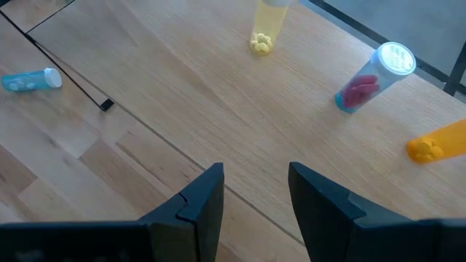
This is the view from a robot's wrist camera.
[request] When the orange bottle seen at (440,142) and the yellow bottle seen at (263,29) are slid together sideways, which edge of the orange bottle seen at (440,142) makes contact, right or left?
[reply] left
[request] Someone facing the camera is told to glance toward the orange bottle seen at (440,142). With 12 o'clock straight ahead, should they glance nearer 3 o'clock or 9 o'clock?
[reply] 9 o'clock
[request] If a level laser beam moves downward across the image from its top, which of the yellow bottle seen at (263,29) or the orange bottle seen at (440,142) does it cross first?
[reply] the yellow bottle
